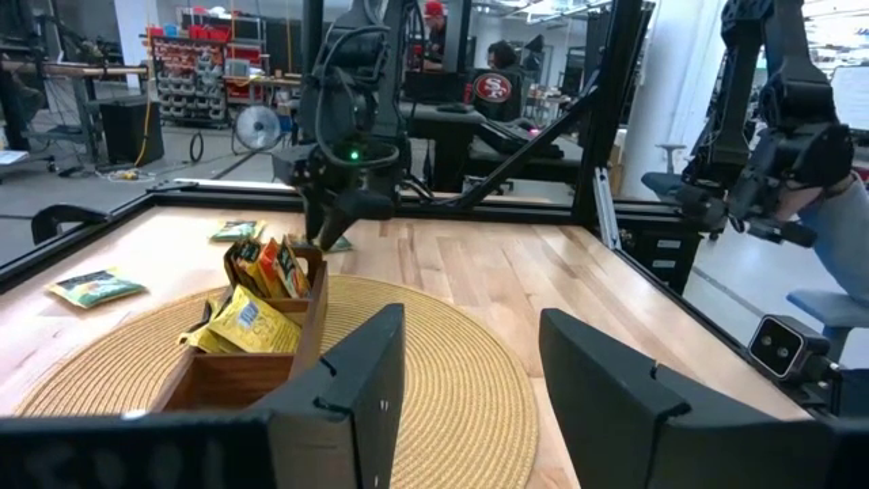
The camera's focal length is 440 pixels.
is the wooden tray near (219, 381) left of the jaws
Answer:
yes
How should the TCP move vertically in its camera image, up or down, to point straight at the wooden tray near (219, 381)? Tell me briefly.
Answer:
Camera frame says down.
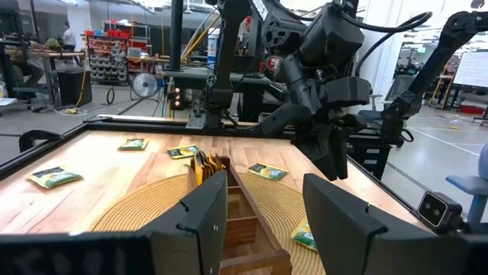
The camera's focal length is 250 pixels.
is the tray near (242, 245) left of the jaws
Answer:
yes
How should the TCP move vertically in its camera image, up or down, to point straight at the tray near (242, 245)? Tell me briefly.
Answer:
Camera frame says down.
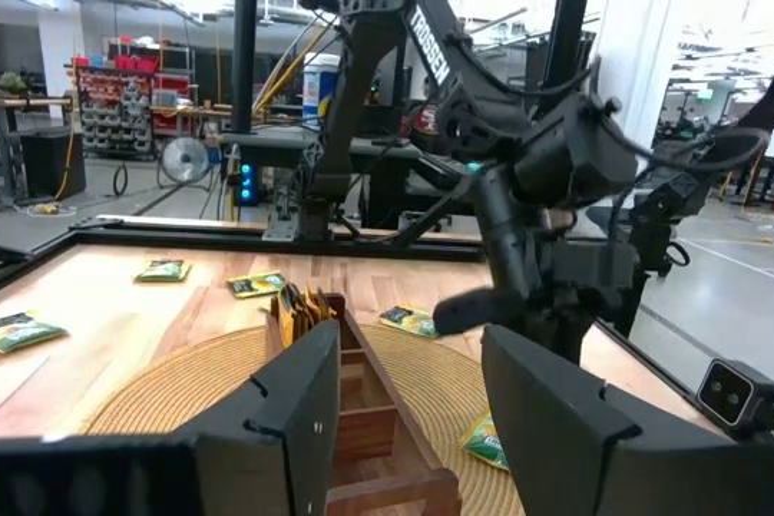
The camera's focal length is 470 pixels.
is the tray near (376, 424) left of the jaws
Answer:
yes
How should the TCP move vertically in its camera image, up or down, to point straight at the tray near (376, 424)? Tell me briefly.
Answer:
Camera frame says down.
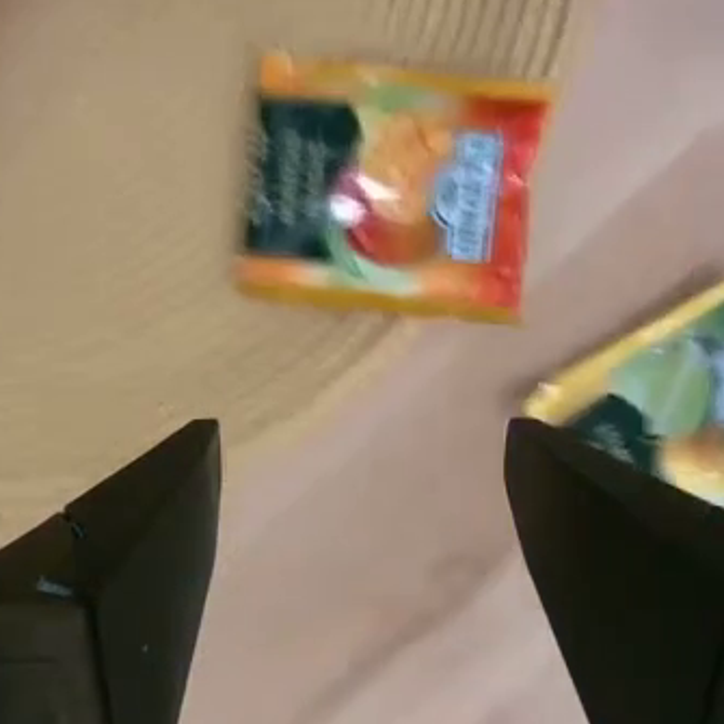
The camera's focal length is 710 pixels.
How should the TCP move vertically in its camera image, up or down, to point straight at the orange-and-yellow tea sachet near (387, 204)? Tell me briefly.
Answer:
Camera frame says up.
